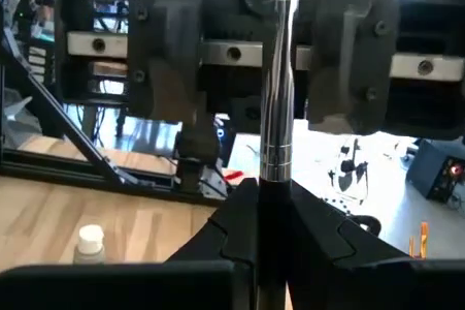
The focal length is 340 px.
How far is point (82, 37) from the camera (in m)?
0.149
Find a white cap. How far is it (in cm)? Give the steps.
Pixel: (92, 235)
Opposite edges: (88, 254), (92, 225)
Size in pixels = sqrt((92 - 88)^2 + (254 - 225)^2) = 29 px
Actual size: about 3.4 cm
Distance = focal length * actual size / size in pixels = 340 * 3.4 / 29 = 39.9 cm
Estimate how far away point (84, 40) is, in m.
0.150
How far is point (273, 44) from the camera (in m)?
0.083
